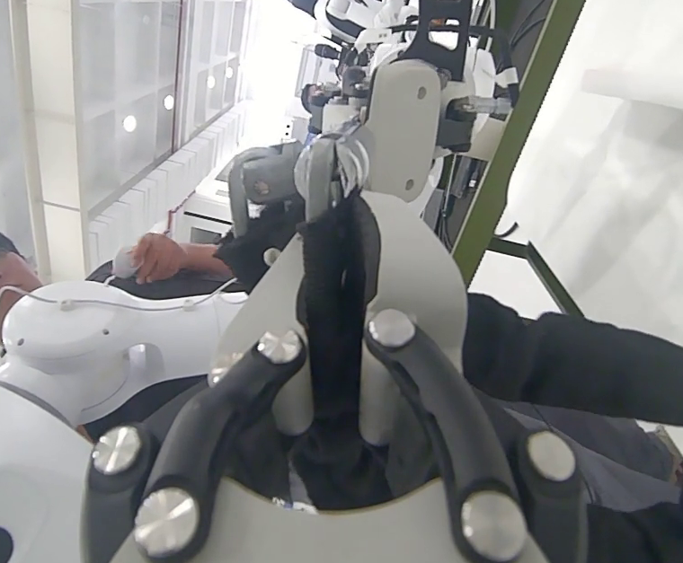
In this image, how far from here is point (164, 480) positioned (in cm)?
6.6

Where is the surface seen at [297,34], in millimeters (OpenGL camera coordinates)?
(-538, 3044, -5002)

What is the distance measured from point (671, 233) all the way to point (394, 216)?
0.302 metres

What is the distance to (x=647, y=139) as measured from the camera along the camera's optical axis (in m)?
0.340

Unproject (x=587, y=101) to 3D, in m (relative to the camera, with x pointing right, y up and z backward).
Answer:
(0.259, 0.187, -0.428)

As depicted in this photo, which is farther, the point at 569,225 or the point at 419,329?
the point at 569,225

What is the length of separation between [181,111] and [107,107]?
117.4 cm

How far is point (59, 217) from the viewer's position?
4267 mm

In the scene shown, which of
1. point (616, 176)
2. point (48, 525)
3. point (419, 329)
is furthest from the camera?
point (616, 176)

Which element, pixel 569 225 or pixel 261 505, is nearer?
pixel 261 505

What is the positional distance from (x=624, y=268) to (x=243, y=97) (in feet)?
19.355

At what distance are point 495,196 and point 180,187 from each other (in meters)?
5.336

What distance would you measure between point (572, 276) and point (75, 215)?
4.861 metres

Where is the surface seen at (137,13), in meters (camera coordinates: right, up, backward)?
(-2.178, 2.850, -4.225)

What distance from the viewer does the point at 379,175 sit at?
17.7cm

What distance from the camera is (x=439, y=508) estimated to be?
6.5 centimetres

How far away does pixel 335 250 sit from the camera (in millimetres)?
109

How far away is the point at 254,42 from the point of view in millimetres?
5176

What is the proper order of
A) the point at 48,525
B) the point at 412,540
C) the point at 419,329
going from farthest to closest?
the point at 48,525, the point at 419,329, the point at 412,540

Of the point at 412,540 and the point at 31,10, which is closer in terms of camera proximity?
the point at 412,540

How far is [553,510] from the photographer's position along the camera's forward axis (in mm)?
68

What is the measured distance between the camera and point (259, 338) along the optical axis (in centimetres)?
9.4

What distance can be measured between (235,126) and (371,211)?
6050mm
